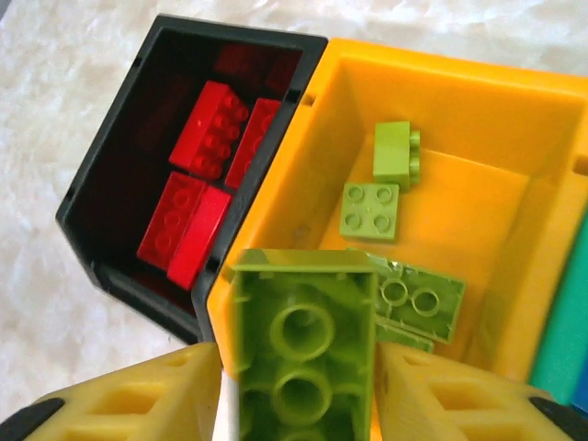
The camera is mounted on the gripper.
1. Measured from the gripper's fingertips, which is farther: the lime green lego at (x=303, y=349) or the orange-yellow container at (x=432, y=74)?
the orange-yellow container
2. What 3D move in camera directions (left/right, up/down, forward/back) takes the black container at (x=102, y=183) to the position of the lime green lego at (x=303, y=349)?
0.120m right, then 0.053m down, then 0.139m back
